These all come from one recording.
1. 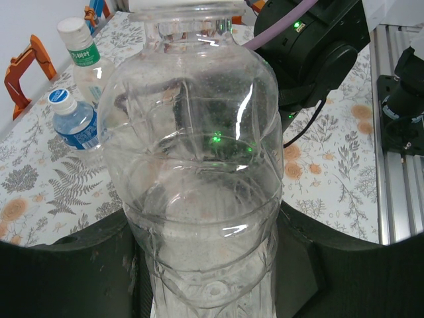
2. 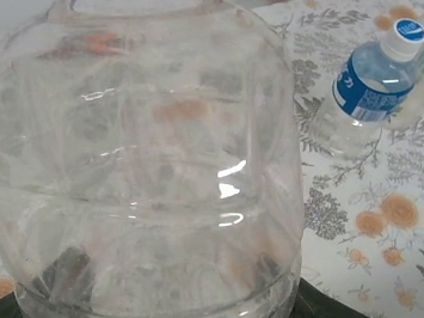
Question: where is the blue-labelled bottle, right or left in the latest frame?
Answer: right

